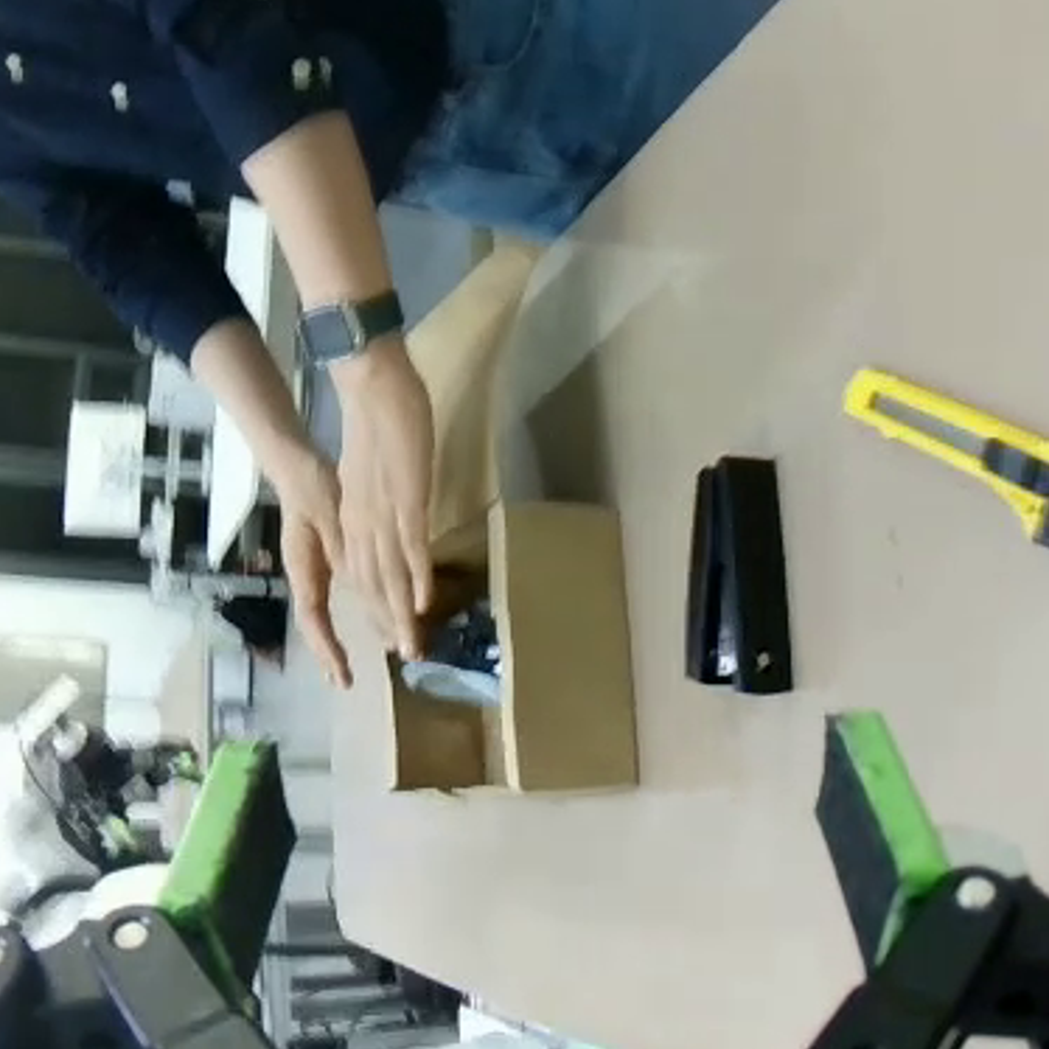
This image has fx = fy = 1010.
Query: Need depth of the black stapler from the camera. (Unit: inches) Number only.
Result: 19.1
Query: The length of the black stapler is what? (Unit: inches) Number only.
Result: 4.6
